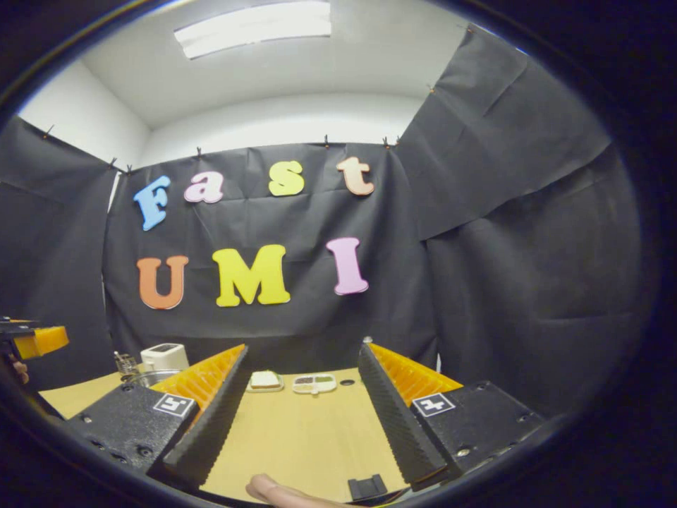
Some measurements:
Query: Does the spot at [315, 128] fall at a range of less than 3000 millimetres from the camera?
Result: yep
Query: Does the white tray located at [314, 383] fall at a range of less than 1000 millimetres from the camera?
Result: yep
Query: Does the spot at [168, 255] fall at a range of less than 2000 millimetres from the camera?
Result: yep
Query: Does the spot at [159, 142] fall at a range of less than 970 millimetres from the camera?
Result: nope
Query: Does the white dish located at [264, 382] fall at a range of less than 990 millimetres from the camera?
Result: yep
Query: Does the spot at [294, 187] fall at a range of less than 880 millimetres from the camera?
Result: nope
